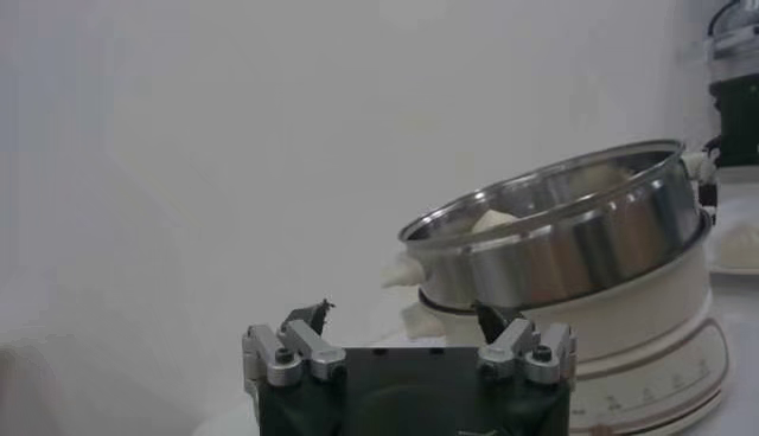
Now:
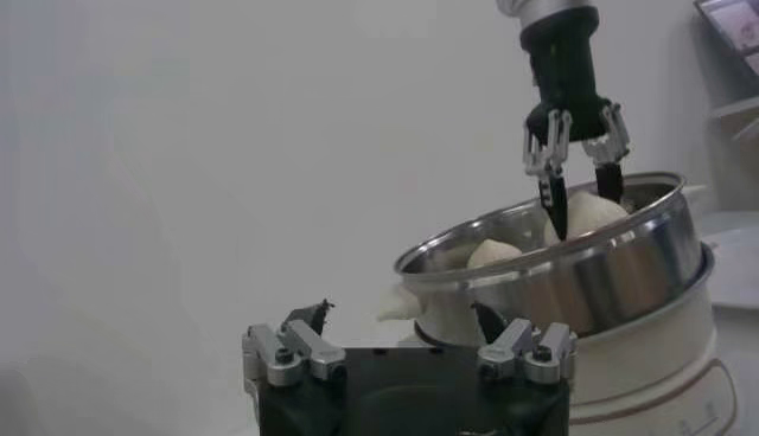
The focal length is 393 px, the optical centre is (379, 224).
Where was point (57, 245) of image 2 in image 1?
[67, 223]
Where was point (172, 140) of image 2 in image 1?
[175, 117]
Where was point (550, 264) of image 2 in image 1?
[550, 227]
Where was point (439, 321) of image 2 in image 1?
[443, 285]
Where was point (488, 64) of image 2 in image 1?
[490, 36]
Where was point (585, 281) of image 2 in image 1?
[584, 242]
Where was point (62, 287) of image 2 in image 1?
[73, 264]
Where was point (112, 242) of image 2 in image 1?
[120, 219]
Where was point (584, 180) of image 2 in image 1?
[586, 154]
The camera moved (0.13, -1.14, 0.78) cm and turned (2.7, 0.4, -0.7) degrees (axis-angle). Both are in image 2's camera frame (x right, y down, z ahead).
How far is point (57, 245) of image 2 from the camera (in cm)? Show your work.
In image 1: (67, 223)
Lens distortion: small
Corrected for the turn = (67, 223) rotated by (-2.7, -0.4, 0.7) degrees = (62, 238)
Parallax in y = 238 − 245 = -7 px, too small to triangulate
Estimated depth ≈ 59.0 cm
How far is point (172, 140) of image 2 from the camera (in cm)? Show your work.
In image 1: (175, 117)
Lens distortion: small
Corrected for the turn = (175, 117) rotated by (-2.7, -0.4, 0.7) degrees = (175, 134)
Parallax in y = 134 − 140 = -6 px, too small to triangulate
Estimated depth ≈ 62.9 cm
